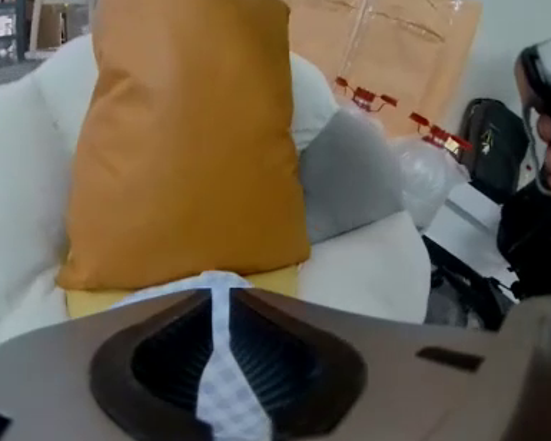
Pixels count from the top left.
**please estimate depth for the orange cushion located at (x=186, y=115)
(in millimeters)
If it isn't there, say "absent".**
203

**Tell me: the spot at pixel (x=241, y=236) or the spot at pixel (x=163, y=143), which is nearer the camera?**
spot at pixel (x=163, y=143)

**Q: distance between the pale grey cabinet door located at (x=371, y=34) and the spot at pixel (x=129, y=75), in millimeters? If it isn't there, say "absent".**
absent

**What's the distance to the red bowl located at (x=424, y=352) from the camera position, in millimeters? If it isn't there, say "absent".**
absent

